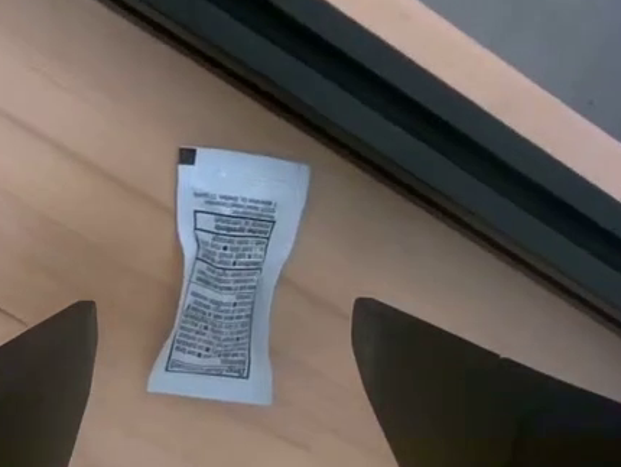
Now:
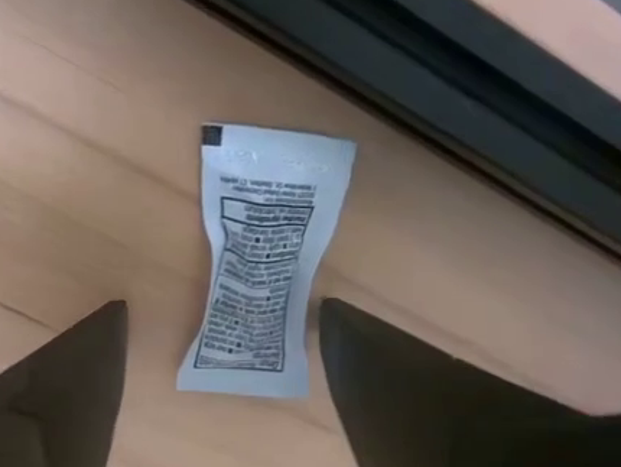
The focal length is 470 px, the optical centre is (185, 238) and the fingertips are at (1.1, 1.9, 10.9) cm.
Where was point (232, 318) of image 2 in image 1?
[202, 324]
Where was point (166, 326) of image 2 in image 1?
[140, 330]
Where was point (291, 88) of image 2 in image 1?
[255, 119]
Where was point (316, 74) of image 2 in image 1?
[277, 108]
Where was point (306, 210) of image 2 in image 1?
[268, 224]
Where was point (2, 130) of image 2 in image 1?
[1, 142]
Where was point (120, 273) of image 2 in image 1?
[102, 279]
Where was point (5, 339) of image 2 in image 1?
out of view
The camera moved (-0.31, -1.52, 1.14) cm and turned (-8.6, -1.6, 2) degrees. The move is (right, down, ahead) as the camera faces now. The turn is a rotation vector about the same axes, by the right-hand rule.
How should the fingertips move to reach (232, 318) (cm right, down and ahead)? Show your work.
Match in image 1: (202, 324)
Lens distortion: small
Without the rotation = (202, 324) rotated by (8.6, 1.6, -2) degrees = (217, 252)
Shift in y = 252 − 318 = -66 px
Pixels from centre = 252 − 238 = 14 px
Depth = (focal length × move down − pixels from centre × move ahead) ÷ shift = (470 × (-1.52) − 14 × 1.14) ÷ (-66) = (-714.4 − 15.96) ÷ (-66) = -730.36 ÷ (-66) = 11.1 cm
Right of the camera = (x − centre x) × depth ÷ focal length = (232 − 185) × 11.1 ÷ 470 = 1.1 cm
Down from the camera = (y − centre y) × depth ÷ focal length = (318 − 238) × 11.1 ÷ 470 = 1.9 cm
Offset = (right, down, depth) − fingertips = (1.1, 1.9, 11.1) − (1.1, 1.9, 10.9) = (0.0, 0.0, 0.2) cm
Would the fingertips close on that exact spot? yes
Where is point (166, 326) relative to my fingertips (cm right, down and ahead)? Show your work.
Match in image 1: (140, 330)
Lens distortion: small
Without the rotation = (140, 330) rotated by (8.6, 1.6, -2) degrees = (156, 259)
Shift in y = 259 − 326 = -67 px
Pixels from centre = 259 − 238 = 21 px
Depth = (focal length × move down − pixels from centre × move ahead) ÷ shift = (470 × (-1.52) − 21 × 1.14) ÷ (-67) = (-714.4 − 23.94) ÷ (-67) = -738.34 ÷ (-67) = 11.0 cm
Right of the camera = (x − centre x) × depth ÷ focal length = (166 − 185) × 11.0 ÷ 470 = -0.4 cm
Down from the camera = (y − centre y) × depth ÷ focal length = (326 − 238) × 11.0 ÷ 470 = 2.1 cm
Offset = (right, down, depth) − fingertips = (-0.4, 2.1, 11.0) − (1.1, 1.9, 10.9) = (-1.5, 0.2, 0.1) cm
Would the fingertips close on that exact spot? yes
